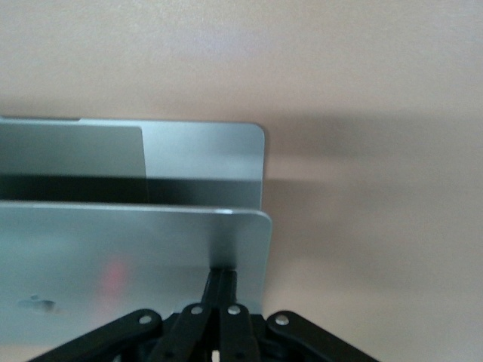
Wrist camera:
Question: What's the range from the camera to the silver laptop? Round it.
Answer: 0.14 m

